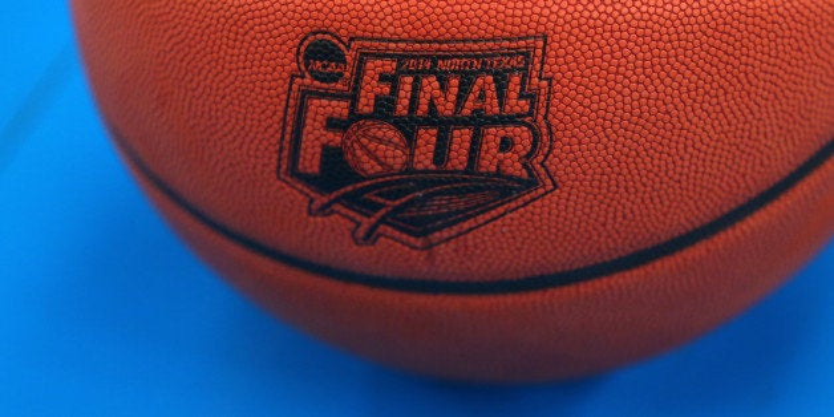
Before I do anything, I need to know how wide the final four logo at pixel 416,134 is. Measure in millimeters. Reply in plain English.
Roughly 72 millimeters.
